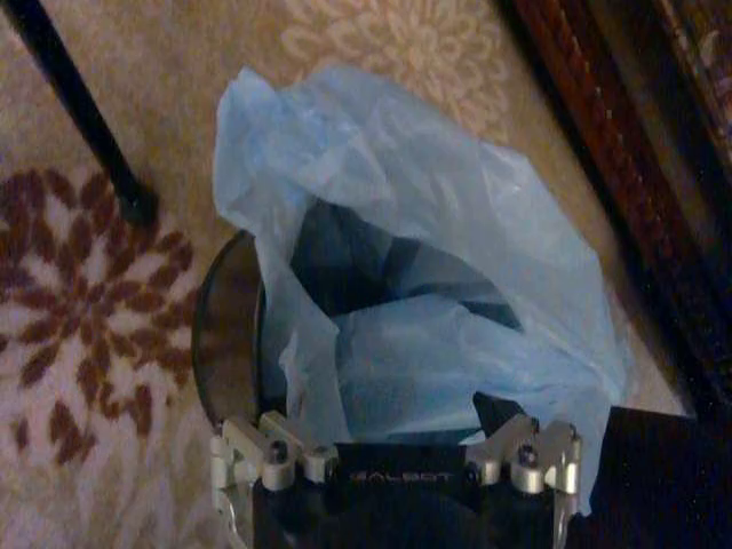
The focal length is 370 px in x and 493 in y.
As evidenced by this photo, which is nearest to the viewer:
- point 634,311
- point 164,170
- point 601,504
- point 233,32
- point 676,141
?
point 164,170

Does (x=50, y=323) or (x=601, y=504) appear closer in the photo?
(x=50, y=323)

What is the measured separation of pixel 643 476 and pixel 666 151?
424 mm

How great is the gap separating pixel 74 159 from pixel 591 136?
30.70 inches

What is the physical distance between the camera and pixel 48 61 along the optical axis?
0.745ft

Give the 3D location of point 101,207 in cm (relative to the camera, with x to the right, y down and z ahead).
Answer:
(-27.2, -5.4, 37.2)

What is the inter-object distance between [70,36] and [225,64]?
0.149 m

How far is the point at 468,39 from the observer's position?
67.5 centimetres

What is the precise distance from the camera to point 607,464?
20.94 inches

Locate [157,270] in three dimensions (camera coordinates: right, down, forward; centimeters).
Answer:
(-22.7, -0.7, 39.3)

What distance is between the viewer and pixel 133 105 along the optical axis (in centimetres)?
39.6

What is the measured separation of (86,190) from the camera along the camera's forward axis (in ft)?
1.206

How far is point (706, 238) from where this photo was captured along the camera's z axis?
2.305 feet

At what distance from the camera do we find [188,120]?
423mm

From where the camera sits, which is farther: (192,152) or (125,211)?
(192,152)

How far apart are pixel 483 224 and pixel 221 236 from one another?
314mm

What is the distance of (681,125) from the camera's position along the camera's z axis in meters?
0.611

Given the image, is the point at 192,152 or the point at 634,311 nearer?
the point at 192,152

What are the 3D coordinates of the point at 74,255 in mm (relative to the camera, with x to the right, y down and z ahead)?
(-288, -17, 359)

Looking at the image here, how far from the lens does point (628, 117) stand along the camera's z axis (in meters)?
0.644

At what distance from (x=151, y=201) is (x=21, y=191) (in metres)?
0.104

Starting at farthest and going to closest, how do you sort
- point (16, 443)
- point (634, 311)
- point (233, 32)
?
point (634, 311) > point (233, 32) > point (16, 443)

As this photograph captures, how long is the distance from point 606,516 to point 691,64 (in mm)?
461
